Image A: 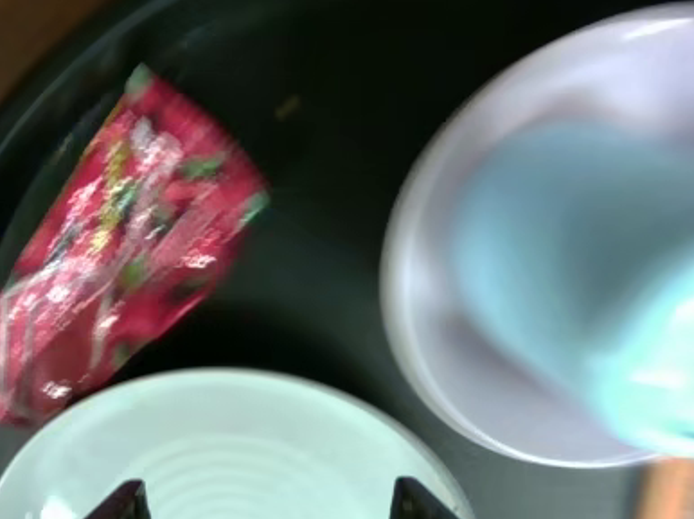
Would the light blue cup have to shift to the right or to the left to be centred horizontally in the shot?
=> left
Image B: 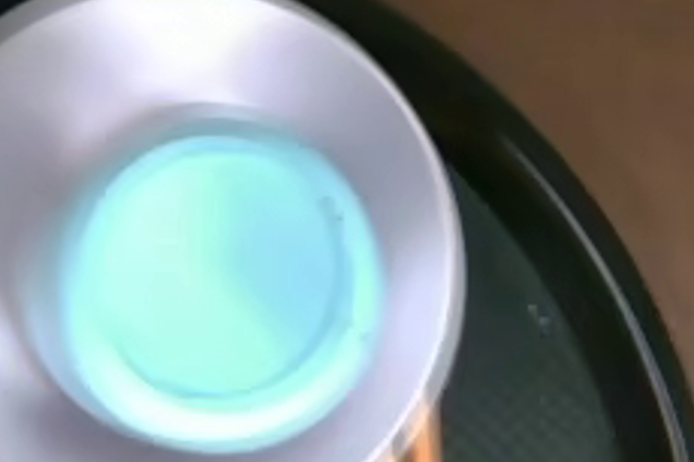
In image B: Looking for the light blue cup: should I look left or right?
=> left
